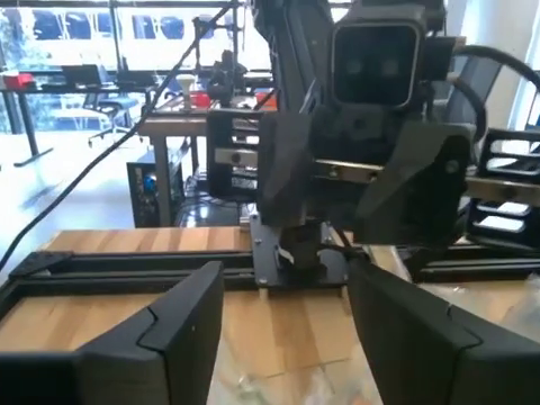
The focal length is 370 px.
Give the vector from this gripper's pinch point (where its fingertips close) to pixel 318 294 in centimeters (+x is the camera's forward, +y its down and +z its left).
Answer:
(35.8, 9.7, -5.6)

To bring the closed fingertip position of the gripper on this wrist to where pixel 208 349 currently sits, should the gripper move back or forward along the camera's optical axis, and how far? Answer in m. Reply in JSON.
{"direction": "back", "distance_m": 0.026}

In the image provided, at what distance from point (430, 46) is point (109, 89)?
3793 mm

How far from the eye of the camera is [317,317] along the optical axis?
0.426 m

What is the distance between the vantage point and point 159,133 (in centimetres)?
164.1

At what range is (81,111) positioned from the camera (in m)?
3.901

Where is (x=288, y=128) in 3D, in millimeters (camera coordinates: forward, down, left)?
(188, -38, -9)

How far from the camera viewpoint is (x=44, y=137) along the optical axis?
394.4 cm

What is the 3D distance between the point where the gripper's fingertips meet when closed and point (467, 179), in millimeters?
116

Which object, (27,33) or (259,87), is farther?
(27,33)

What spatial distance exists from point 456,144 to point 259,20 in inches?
14.43

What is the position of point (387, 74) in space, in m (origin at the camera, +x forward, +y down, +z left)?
(0.194, -0.067, -0.062)

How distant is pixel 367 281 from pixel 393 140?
12.6 cm

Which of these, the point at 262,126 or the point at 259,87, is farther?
the point at 259,87

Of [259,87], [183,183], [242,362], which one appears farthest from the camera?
[183,183]

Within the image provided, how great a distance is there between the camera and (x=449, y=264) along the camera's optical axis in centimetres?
50.4

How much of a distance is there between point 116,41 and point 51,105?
1000 millimetres

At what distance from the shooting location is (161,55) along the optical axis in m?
3.708

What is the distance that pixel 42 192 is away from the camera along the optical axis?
3.037 metres

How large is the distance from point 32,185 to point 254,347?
11.694 feet

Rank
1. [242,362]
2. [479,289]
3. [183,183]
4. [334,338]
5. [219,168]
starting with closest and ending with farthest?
[219,168]
[242,362]
[334,338]
[479,289]
[183,183]

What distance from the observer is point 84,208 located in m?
2.677

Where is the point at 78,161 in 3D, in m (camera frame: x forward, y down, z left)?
(3.847, -0.444, 2.076)

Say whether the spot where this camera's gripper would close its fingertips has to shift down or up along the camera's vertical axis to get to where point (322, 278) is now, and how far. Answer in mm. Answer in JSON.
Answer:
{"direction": "down", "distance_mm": 76}

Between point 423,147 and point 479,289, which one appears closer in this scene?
point 423,147

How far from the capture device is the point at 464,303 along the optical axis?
45.5cm

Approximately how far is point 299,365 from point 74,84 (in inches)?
151.26
